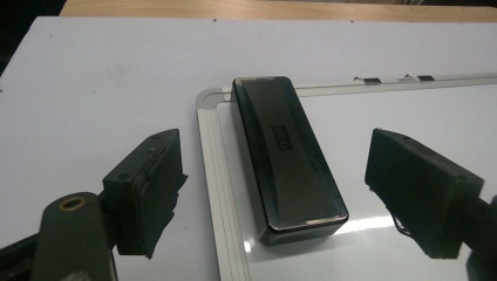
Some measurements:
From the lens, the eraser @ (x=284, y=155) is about 165 millimetres away.
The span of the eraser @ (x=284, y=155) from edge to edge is 47 millimetres.
